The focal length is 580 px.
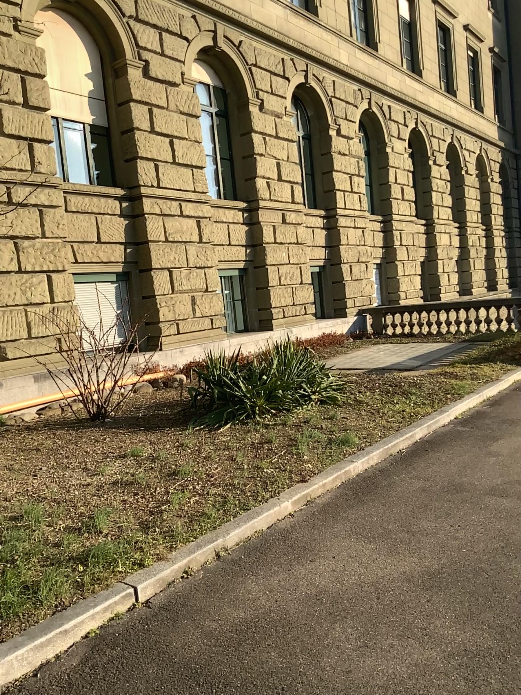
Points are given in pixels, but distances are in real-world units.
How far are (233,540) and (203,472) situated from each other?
112 centimetres

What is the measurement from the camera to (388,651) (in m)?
2.53

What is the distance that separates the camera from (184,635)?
2.76m

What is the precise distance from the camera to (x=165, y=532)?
12.3 feet

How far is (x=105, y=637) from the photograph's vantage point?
9.16 ft

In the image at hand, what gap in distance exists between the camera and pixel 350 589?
9.99 ft

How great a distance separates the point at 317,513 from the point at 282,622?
136 cm

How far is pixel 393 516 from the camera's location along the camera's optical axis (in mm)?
3967

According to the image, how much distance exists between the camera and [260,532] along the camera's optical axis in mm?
3852

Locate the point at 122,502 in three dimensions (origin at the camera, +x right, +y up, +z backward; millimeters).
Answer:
(-1007, -1191, -4230)

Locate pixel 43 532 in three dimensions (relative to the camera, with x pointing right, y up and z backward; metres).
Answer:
(-1.38, -1.23, -3.69)

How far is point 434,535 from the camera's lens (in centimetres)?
361

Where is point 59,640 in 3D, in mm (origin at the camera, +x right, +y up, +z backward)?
(-941, -1418, -2717)

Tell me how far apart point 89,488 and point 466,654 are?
9.91 feet

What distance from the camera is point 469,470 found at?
15.6 feet
